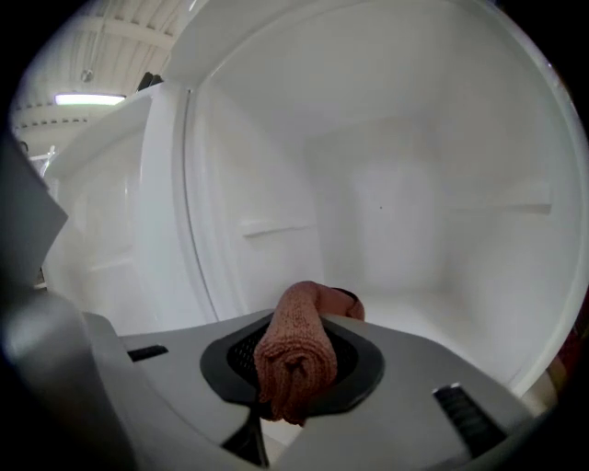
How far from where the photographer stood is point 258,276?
0.12 metres

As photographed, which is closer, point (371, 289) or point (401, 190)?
point (401, 190)

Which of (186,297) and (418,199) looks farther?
(418,199)

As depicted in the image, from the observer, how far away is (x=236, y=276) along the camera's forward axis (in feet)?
0.32

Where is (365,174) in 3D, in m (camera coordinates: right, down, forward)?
(0.101, -0.088, 0.177)

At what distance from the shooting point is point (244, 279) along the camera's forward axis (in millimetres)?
104

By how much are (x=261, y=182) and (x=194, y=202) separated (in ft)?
0.22

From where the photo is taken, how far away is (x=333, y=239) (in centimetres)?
20.9

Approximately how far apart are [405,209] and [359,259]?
0.323ft

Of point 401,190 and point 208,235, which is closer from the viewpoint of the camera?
point 208,235

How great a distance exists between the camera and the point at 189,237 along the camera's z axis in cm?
8.4

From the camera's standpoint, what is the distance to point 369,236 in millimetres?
188

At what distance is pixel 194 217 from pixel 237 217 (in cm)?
3.2

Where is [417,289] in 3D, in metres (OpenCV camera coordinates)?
(0.182, 0.080, 0.160)

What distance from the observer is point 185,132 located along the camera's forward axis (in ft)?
0.24

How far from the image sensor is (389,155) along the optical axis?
15.6 centimetres

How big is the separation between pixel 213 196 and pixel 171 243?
4.5 cm

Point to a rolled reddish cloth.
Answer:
[295, 355]
